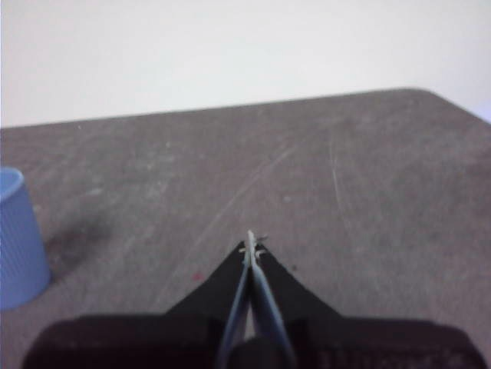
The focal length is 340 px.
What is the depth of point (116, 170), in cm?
52.7
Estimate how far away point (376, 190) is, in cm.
42.2
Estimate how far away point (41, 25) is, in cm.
65.3
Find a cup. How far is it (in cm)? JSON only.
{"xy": [19, 238], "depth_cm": 28.6}
